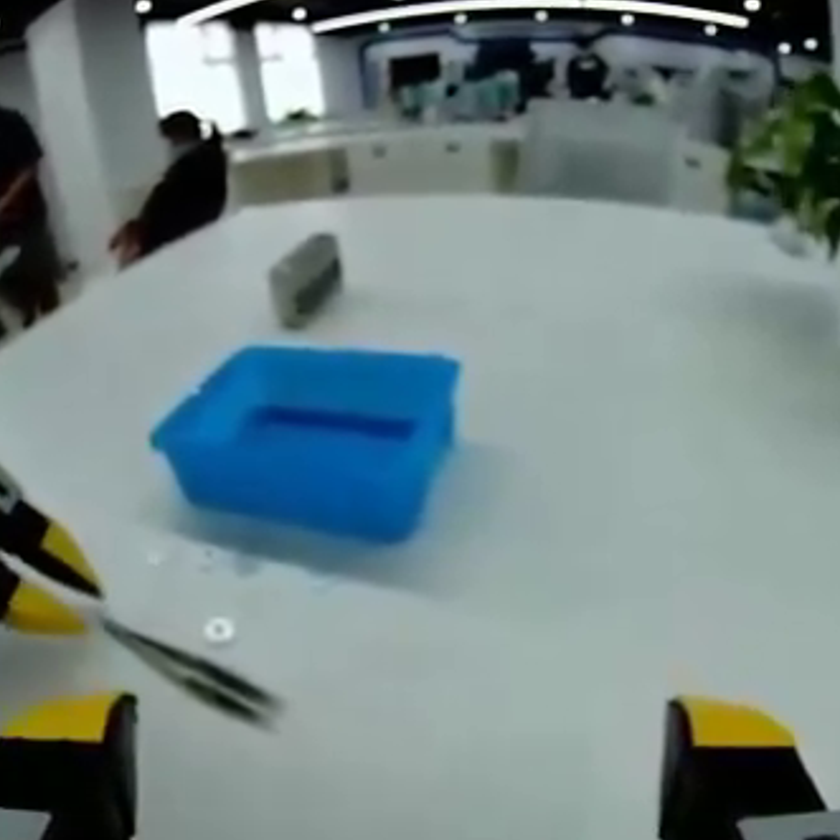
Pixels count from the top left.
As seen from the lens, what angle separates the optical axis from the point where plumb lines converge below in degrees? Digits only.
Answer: 55
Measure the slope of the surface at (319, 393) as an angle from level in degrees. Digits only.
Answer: 79
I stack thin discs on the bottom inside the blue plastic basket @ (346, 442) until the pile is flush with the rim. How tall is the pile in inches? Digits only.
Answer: 2.0
